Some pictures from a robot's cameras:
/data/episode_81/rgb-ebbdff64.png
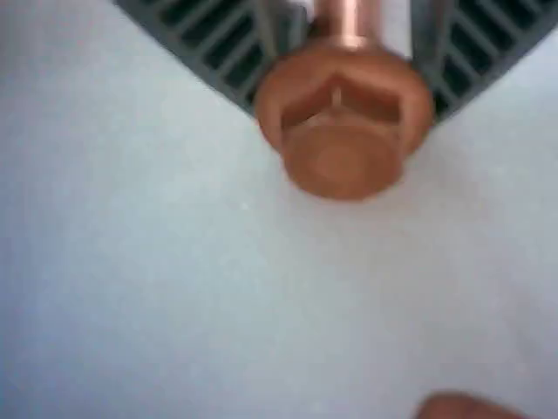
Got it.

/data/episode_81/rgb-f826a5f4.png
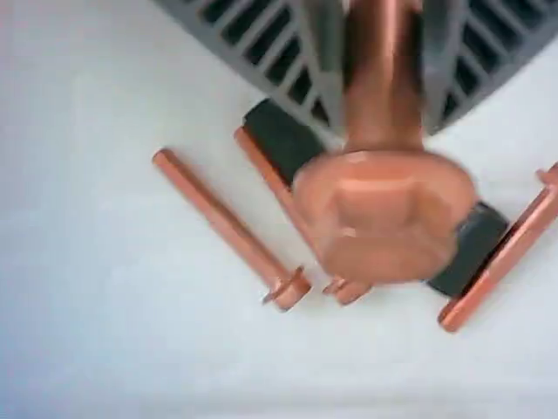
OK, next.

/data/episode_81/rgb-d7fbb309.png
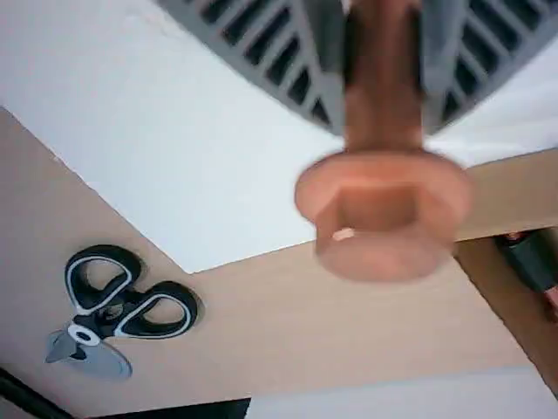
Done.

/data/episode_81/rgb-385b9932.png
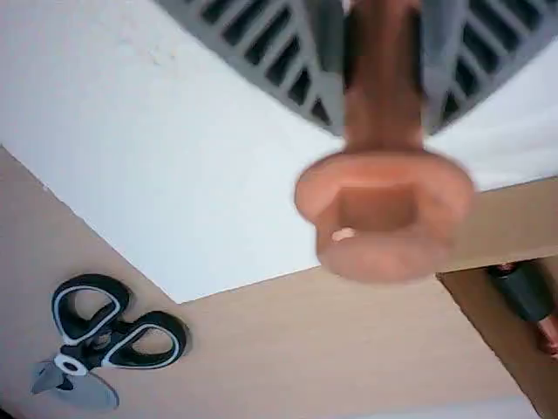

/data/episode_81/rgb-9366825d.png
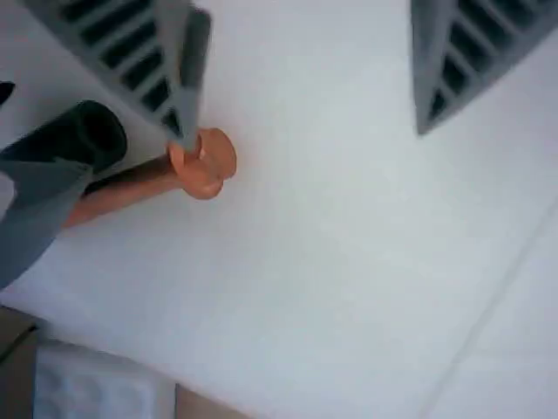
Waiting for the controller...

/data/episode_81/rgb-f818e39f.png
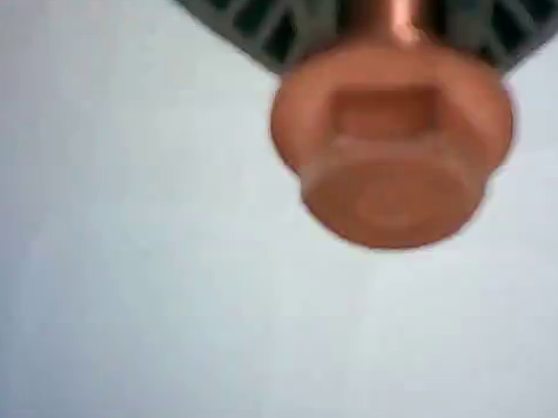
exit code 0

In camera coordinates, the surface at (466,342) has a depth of 24 cm.
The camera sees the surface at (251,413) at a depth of 25 cm.
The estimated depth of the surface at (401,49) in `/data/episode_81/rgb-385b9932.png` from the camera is 8 cm.
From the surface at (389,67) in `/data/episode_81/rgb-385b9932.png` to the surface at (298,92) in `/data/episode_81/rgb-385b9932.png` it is 2 cm.
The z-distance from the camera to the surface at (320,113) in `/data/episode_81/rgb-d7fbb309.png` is 8 cm.
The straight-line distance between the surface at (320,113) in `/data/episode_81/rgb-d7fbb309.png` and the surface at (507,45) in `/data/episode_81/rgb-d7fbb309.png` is 3 cm.
